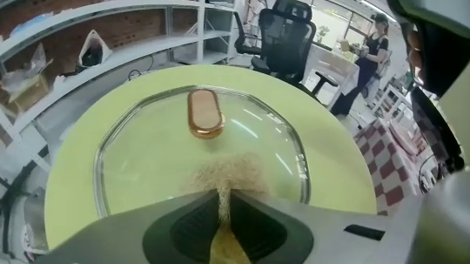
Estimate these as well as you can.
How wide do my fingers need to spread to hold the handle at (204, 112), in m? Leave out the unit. 0.033
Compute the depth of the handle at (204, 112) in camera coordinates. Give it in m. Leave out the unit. 0.131
